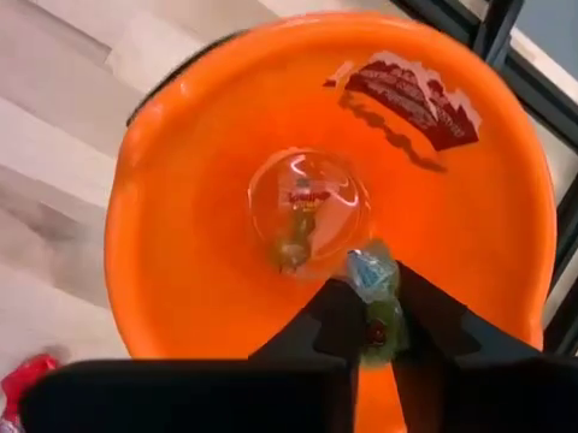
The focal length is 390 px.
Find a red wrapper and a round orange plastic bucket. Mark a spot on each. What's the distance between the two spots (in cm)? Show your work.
Red wrapper: at (405, 89), depth ≈ 17.0 cm
Round orange plastic bucket: at (200, 156), depth ≈ 16.0 cm
Offset in the image plane ≈ 9.1 cm
Depth offset = 17.0 − 16.0 = 1.0 cm
Straight-line distance = √(offset in the image plane² + depth offset²) = √(9.1² + 1.0²) = 9.2 cm
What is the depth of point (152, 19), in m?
0.23
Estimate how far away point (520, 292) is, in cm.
16.7
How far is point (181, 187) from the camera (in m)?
0.15
